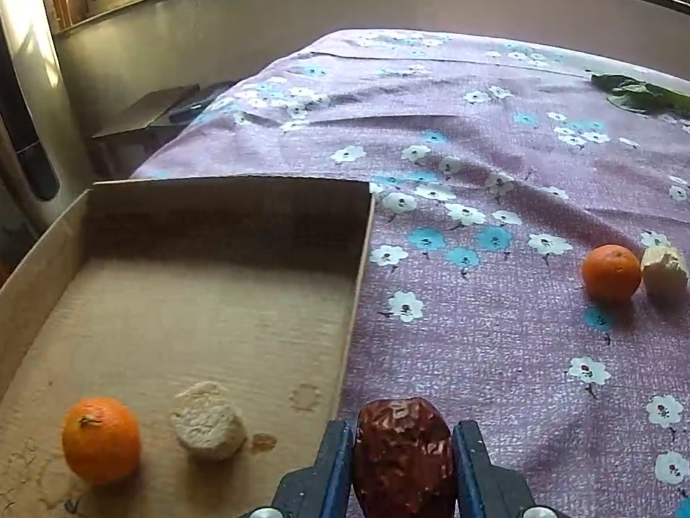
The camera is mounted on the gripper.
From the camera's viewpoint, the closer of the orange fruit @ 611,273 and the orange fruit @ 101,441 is the orange fruit @ 101,441.
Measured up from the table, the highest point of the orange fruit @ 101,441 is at 43 mm.
